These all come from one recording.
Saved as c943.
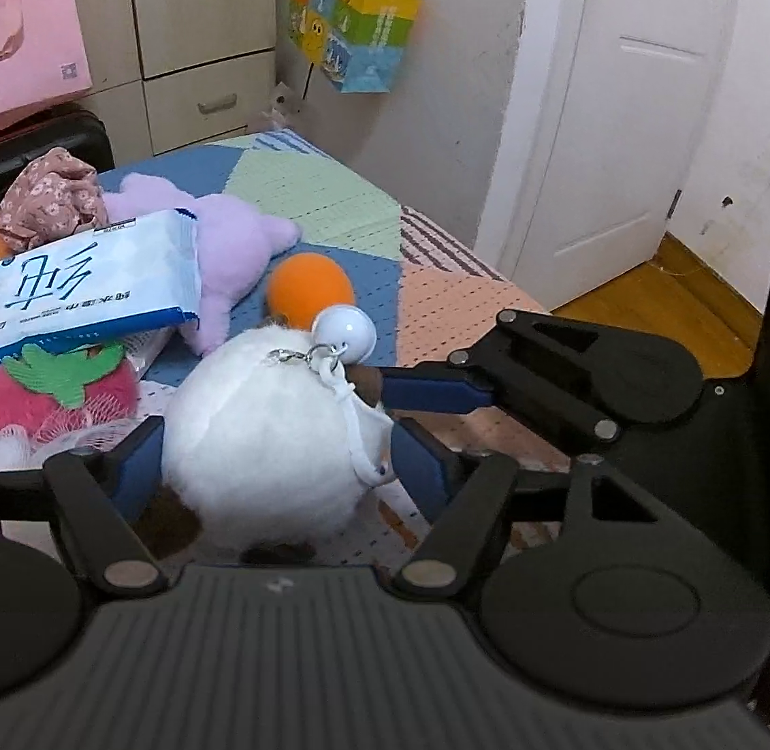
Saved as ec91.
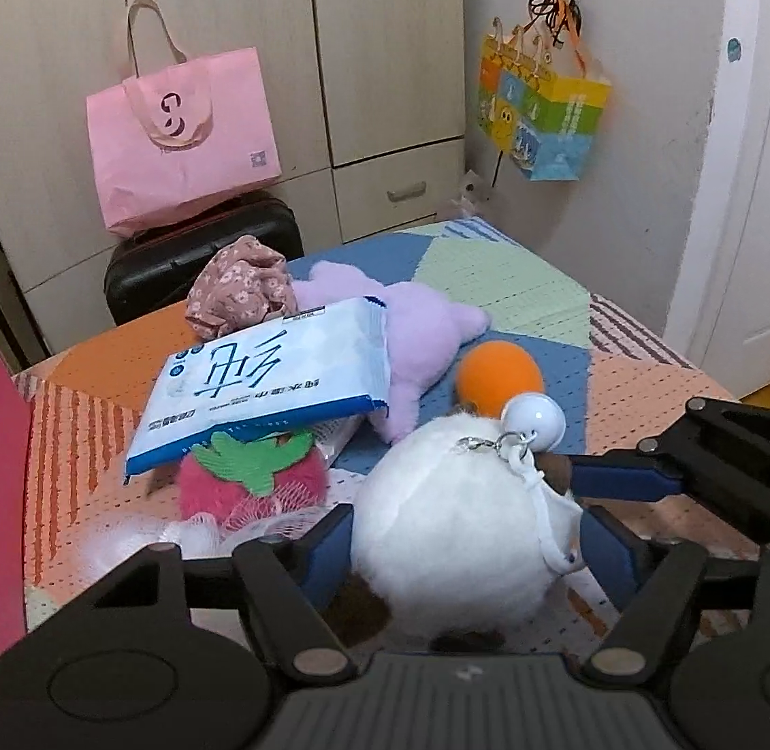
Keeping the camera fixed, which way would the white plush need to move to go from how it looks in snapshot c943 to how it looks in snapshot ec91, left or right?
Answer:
right
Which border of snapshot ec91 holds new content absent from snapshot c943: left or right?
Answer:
left
